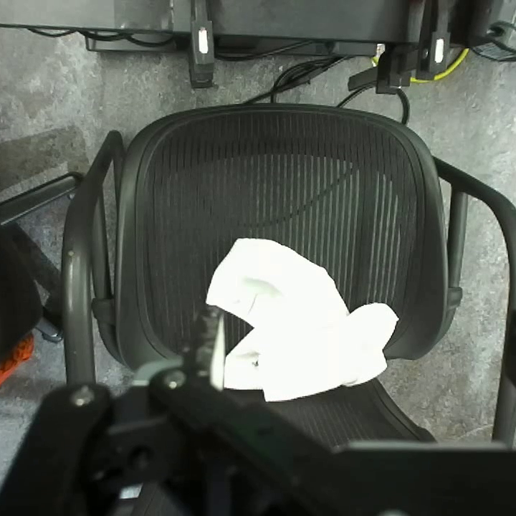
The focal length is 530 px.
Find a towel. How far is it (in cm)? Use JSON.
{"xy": [307, 352], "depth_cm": 85.0}
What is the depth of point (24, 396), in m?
1.339
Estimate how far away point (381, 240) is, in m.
0.836
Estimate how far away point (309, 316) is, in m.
0.800
